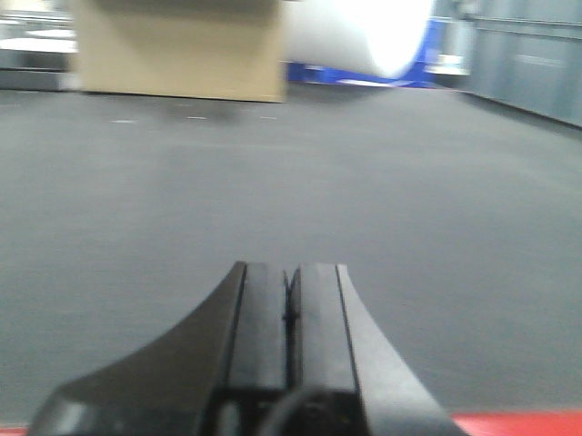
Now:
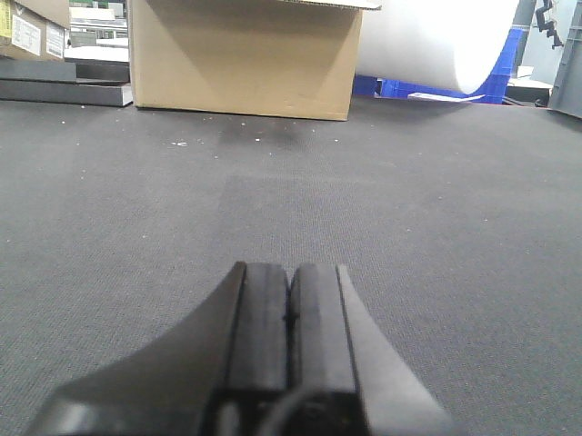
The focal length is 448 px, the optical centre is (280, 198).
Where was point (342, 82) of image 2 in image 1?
[273, 67]
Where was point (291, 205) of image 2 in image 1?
[229, 171]
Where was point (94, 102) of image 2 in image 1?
[37, 87]
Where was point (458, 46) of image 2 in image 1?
[379, 35]
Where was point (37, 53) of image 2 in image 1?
out of view
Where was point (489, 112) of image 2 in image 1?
[410, 95]
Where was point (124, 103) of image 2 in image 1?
[68, 88]
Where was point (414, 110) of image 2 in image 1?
[344, 94]
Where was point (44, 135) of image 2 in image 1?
out of view
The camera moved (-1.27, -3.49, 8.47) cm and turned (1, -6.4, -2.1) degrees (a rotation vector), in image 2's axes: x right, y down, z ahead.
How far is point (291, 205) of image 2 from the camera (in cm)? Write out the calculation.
Same point in image 1: (229, 171)
Lens distortion: small
Without the rotation = (229, 171) rotated by (-1, 6.4, 2.1) degrees = (280, 178)
Parallax in y = 178 - 205 = -27 px
Pixels from centre = 178 - 198 = -20 px
Depth = (focal length * move down - pixels from centre * move ahead) / parallax = (448 * (-3.49) - (-20) * 8.47) / (-27) = (-1563.52 - (-169.4)) / (-27) = -1394.12 / (-27) = 51.6 cm
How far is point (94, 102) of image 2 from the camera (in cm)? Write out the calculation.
Same point in image 1: (37, 87)
Lens distortion: small
Without the rotation = (37, 87) rotated by (-1, 6.4, 2.1) degrees = (103, 93)
Parallax in x = 103 - 94 = 9 px, too small to triangulate
Estimated depth ~ 91.5 cm
